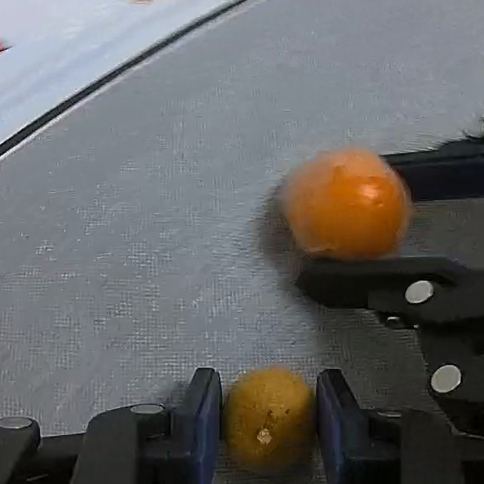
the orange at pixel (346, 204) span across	3.8 centimetres.
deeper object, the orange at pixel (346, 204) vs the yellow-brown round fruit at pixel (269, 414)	The orange.
